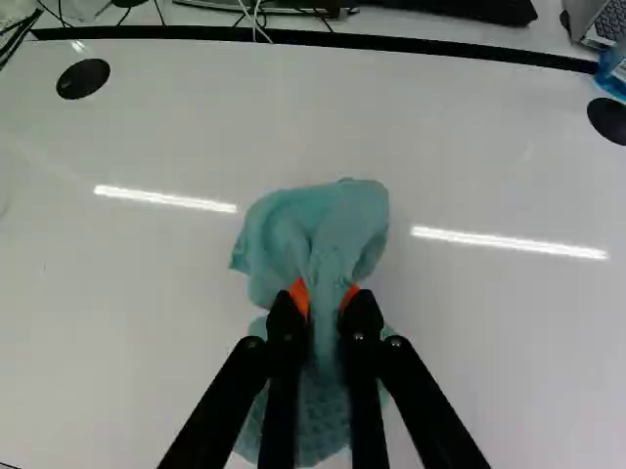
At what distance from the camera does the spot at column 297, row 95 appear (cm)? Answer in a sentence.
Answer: The distance between the lens and the spot at column 297, row 95 is 34.3 cm.
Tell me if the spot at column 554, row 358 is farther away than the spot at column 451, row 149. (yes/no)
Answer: No
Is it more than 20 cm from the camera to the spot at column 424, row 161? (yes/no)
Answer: Yes
